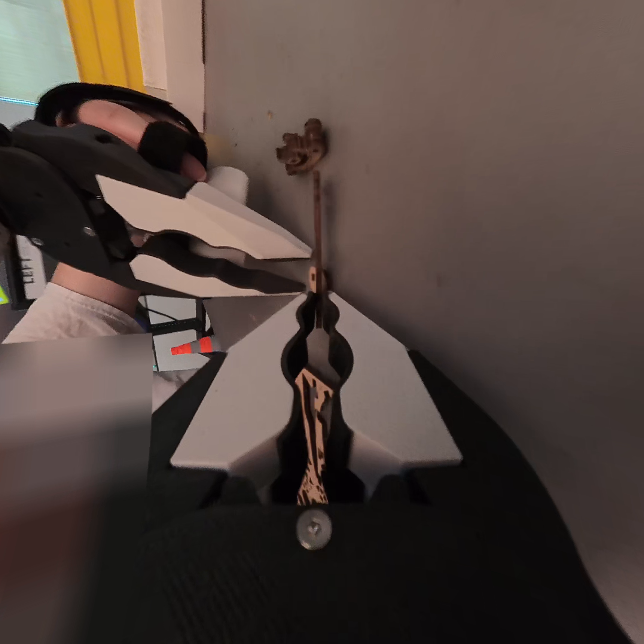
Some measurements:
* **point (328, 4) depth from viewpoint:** 12.4cm
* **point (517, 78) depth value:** 7.3cm
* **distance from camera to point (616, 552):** 7.3cm
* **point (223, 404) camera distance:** 7.7cm
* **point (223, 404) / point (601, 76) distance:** 10.9cm
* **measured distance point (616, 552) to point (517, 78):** 11.6cm
